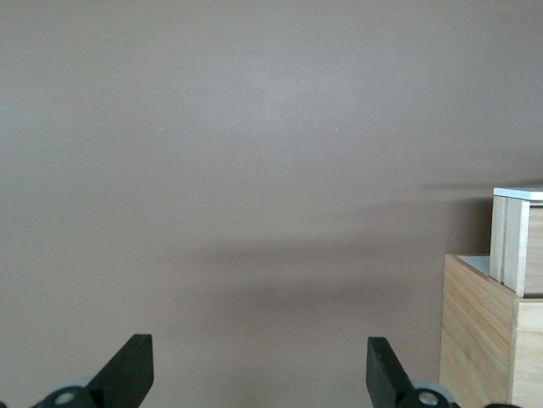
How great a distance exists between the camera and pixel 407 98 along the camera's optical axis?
0.553 meters

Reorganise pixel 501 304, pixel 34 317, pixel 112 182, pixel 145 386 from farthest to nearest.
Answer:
pixel 34 317 > pixel 112 182 > pixel 501 304 > pixel 145 386

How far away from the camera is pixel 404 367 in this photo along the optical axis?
61.1 cm

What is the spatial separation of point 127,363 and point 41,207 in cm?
59.8

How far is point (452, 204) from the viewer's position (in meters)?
0.571

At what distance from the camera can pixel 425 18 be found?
1.757 ft

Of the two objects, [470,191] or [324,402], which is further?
[324,402]

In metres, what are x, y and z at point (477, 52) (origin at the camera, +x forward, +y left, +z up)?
(0.537, -0.311, 0.229)

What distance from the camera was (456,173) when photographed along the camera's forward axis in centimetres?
56.4

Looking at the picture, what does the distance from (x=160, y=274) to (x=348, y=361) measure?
354 millimetres

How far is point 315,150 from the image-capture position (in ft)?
1.886

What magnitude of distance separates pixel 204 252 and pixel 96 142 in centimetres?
25.0

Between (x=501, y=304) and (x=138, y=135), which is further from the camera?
(x=138, y=135)

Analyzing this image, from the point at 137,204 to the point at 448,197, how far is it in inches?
19.85

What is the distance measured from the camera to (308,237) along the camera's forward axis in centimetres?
59.5

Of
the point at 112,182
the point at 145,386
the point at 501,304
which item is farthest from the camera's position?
the point at 112,182

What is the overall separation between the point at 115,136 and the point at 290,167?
0.287 meters

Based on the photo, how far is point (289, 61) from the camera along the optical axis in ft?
1.834

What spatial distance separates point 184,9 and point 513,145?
1.802 ft

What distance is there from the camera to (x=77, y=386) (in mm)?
112

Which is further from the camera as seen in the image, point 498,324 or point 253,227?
point 253,227

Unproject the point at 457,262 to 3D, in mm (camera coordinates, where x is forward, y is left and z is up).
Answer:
(535, -280, -88)

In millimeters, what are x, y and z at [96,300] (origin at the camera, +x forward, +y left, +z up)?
(638, 303, -166)
